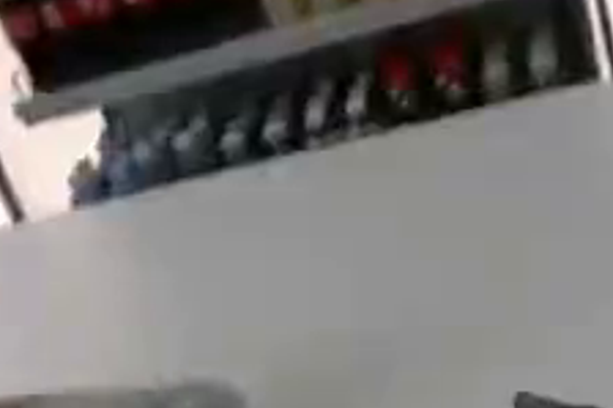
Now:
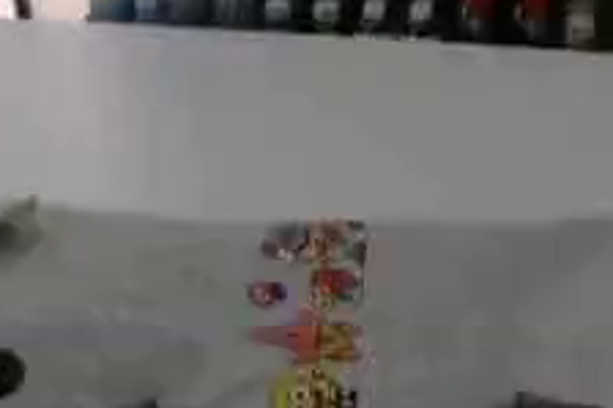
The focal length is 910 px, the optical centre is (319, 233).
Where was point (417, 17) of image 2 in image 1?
[354, 112]
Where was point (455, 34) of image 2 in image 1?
[391, 117]
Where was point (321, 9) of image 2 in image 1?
[271, 131]
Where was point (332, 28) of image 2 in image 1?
[284, 145]
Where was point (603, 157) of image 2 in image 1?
[437, 199]
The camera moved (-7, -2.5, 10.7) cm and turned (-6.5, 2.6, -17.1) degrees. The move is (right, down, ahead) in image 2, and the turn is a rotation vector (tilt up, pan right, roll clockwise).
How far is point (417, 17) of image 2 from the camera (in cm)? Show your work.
Match in image 1: (354, 112)
Lens distortion: small
Without the rotation = (354, 112) rotated by (6.5, -2.6, 17.1) degrees = (364, 17)
Shift in x = 364 - 417 = -53 px
Pixels from centre = 364 - 319 = 45 px
Depth = (focal length * move right - pixels from centre * move ahead) / shift = (910 * (-7) - 45 * 10.7) / (-53) = (-6370 - 481.5) / (-53) = -6851.5 / (-53) = 129.3 cm
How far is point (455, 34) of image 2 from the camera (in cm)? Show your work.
Match in image 1: (391, 117)
Lens distortion: small
Without the rotation = (391, 117) rotated by (6.5, -2.6, 17.1) degrees = (398, 33)
Shift in x = 398 - 455 = -57 px
Pixels from centre = 398 - 319 = 79 px
Depth = (focal length * move right - pixels from centre * move ahead) / shift = (910 * (-7) - 79 * 10.7) / (-57) = (-6370 - 845.3) / (-57) = -7215.3 / (-57) = 126.6 cm
